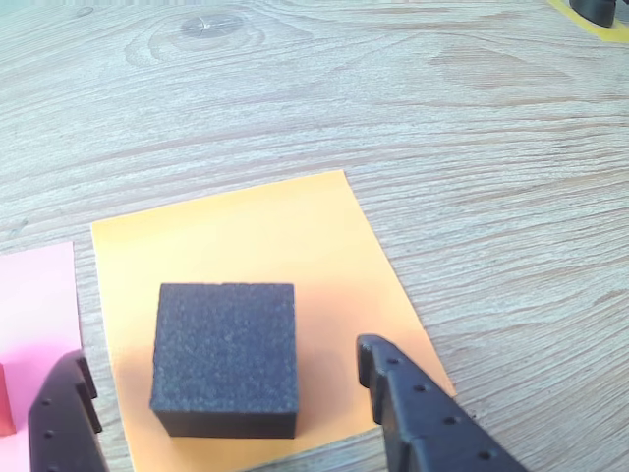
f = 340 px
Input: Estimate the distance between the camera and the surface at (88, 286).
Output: In camera coordinates, the surface at (88, 286) has a depth of 17.2 centimeters.
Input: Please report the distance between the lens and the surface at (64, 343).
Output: Along the camera's viewing axis, the surface at (64, 343) is 15.8 centimeters out.
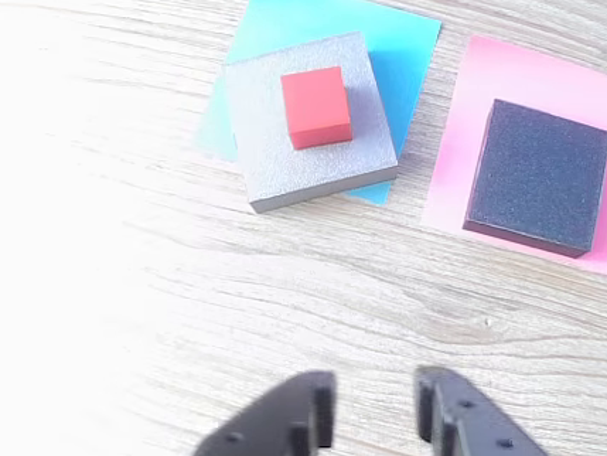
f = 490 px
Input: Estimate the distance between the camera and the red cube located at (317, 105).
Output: In camera coordinates, the red cube located at (317, 105) has a depth of 30.7 centimeters.
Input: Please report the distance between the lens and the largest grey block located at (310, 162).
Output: Along the camera's viewing axis, the largest grey block located at (310, 162) is 31.9 centimeters out.
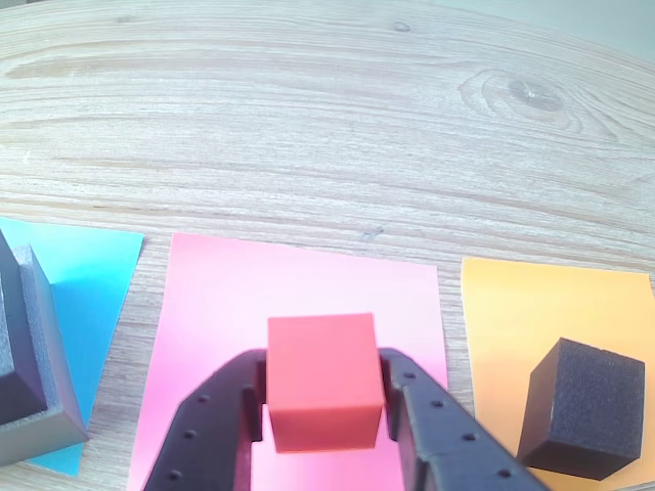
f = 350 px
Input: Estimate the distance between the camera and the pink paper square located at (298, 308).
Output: In camera coordinates, the pink paper square located at (298, 308) has a depth of 21.4 centimeters.
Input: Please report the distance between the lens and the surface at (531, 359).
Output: Along the camera's viewing axis, the surface at (531, 359) is 21.3 centimeters out.
